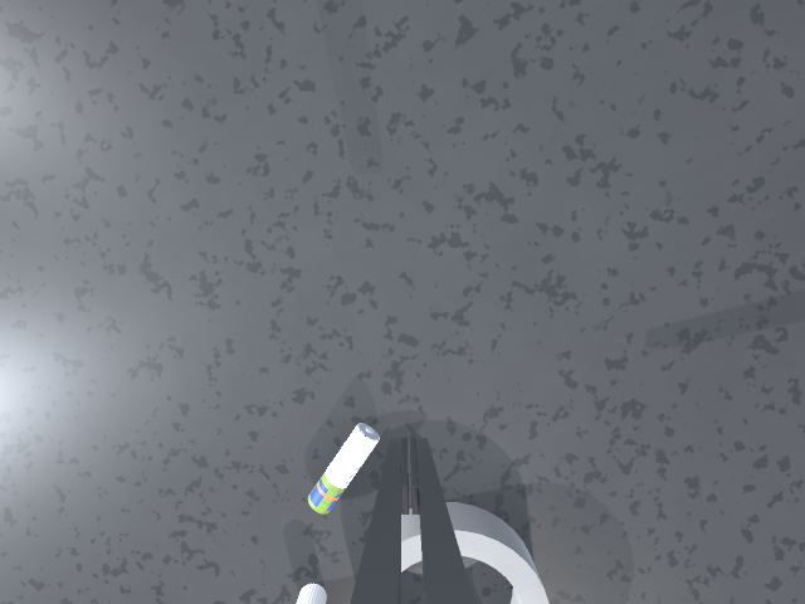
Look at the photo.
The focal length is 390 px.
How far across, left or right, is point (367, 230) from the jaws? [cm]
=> Roughly 2.1 centimetres to the left for point (367, 230).
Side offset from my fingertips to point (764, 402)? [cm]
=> 19.3 centimetres to the right.
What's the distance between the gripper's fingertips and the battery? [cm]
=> 6.5 centimetres from the fingertips.
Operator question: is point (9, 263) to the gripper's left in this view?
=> yes
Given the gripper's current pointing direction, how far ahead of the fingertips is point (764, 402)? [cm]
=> About 5.5 centimetres, forward only.
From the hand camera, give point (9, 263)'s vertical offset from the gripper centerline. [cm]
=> Estimate: 7.4 centimetres up.
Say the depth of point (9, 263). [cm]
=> I'd estimate 21.5 centimetres.
